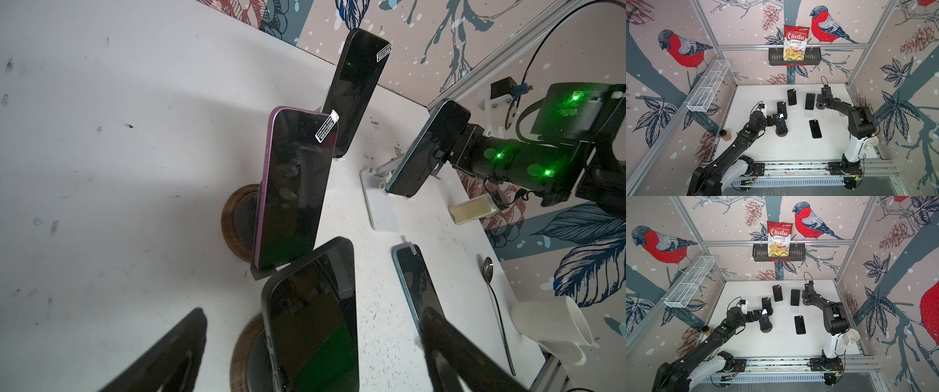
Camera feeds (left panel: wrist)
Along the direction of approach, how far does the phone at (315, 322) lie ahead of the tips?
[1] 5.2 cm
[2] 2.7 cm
2
